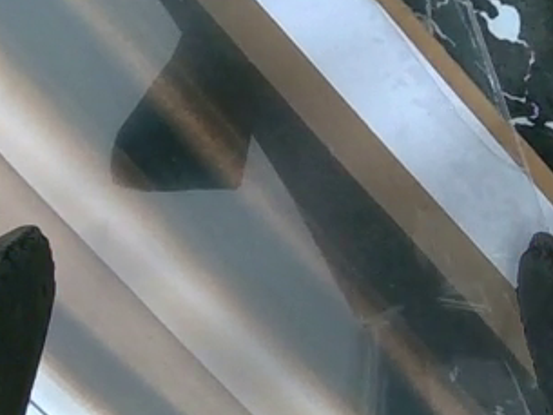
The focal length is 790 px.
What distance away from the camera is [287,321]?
17.1 centimetres

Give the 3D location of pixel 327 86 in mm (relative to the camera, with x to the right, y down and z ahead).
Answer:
(10, -23, 145)

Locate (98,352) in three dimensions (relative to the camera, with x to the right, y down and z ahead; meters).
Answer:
(-0.041, 0.034, 0.187)

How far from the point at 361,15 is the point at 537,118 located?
0.04m

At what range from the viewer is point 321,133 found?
0.492 ft

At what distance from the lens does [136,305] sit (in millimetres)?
178

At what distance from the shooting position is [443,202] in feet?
0.50

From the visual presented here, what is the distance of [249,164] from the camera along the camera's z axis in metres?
0.16

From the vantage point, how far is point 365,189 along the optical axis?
0.504 ft

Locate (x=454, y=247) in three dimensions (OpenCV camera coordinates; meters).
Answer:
(0.035, 0.008, 0.155)

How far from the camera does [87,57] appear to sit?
6.03 inches

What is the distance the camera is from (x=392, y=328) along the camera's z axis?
0.547 ft

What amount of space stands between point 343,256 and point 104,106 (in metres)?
0.06

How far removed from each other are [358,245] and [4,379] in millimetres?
70

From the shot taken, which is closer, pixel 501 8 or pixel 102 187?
pixel 501 8

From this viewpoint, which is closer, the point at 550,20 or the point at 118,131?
the point at 550,20

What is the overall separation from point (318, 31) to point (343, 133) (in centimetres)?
2.0

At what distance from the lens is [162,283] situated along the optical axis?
17.4 centimetres

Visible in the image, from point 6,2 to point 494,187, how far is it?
101 millimetres

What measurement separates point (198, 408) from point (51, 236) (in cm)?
5.3

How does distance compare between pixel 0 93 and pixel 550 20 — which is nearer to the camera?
pixel 550 20
